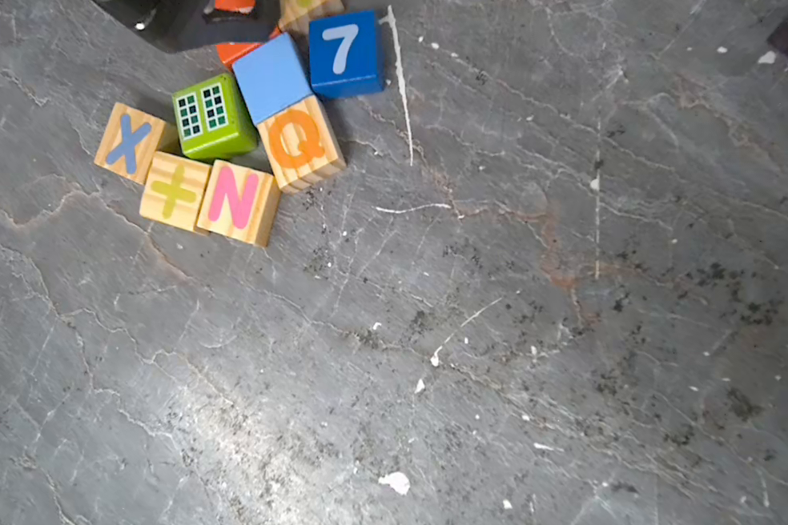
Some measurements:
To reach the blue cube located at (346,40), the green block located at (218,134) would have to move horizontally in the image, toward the right.
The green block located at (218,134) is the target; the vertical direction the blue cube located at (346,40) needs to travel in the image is down.
